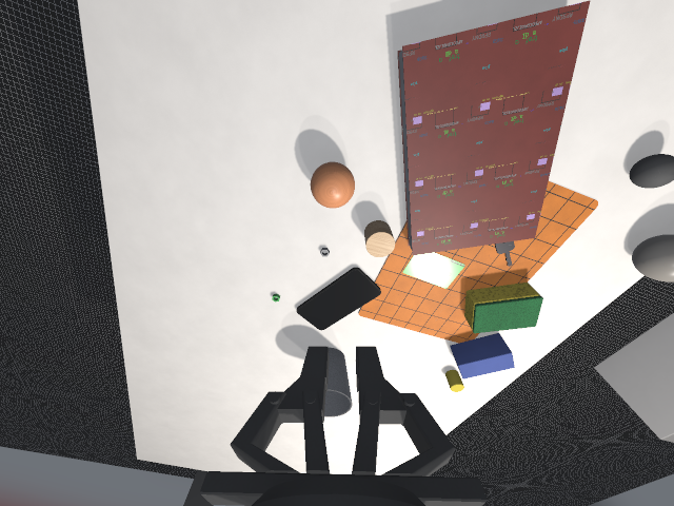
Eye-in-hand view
1. Range to the spot at pixel 354,49?
Approximately 273 millimetres.
2. Quick one: depth of the spot at pixel 591,198?
Close to 349 millimetres.
3. How far is the phone seen at 339,298 to the card seen at 434,269?
Approximately 167 millimetres.
4. Give the 3D distance separating the spot at pixel 414,356 and the ball seen at 332,185.
Estimated: 417 millimetres.
5. What's the depth to the book seen at 484,128?
Looks like 282 millimetres.
6. How far off is the card seen at 434,269 from whoever took this picture?
It's about 416 millimetres away.
